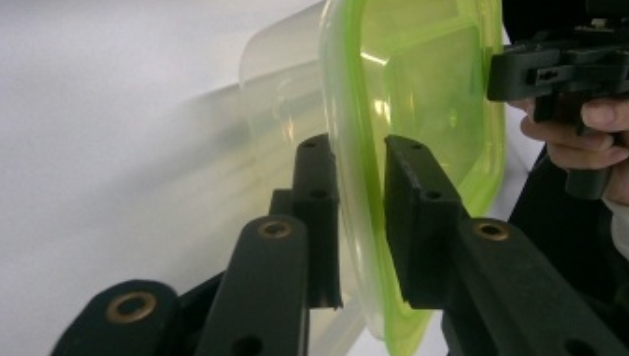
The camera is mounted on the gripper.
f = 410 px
range delta the spot at pixel 75,261 minus the spot at pixel 256,243: 3.4cm
3D dist the spot at pixel 77,60 to the spot at pixel 28,69: 1.3cm
the spot at pixel 469,271 to the spot at pixel 379,261 straight line: 3.6cm
the spot at pixel 77,60 z distance from camera: 11.8cm
closest to lens, the spot at pixel 181,109 or the spot at pixel 469,271: the spot at pixel 469,271
line length the spot at pixel 256,243 to the spot at pixel 75,261: 6.2cm
